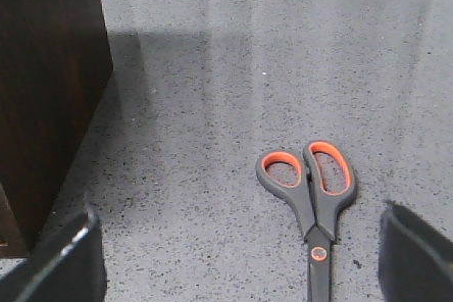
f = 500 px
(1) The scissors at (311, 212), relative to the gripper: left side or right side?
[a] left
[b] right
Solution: [b]
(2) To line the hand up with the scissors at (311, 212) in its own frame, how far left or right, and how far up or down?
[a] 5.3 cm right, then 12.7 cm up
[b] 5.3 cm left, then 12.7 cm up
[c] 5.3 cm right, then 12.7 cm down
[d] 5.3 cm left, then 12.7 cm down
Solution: [c]
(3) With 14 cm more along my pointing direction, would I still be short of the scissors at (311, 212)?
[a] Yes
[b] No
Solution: [a]
